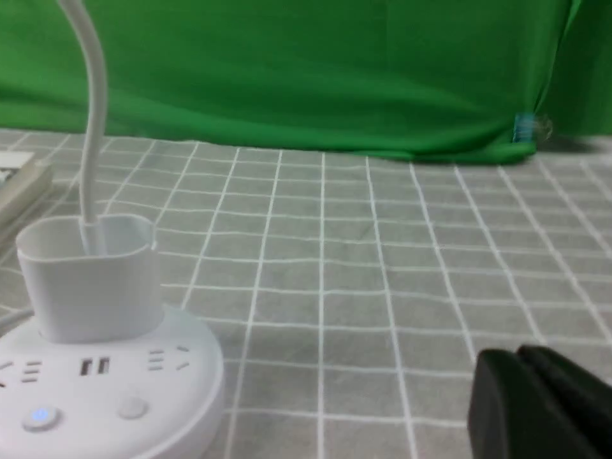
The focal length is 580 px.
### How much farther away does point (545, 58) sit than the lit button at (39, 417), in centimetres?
33 centimetres.

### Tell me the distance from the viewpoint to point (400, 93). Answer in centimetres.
61 centimetres.

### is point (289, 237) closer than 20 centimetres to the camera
No.

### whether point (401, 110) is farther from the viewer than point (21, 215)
Yes.

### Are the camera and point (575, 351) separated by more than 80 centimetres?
No.

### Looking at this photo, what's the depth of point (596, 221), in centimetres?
54 centimetres.

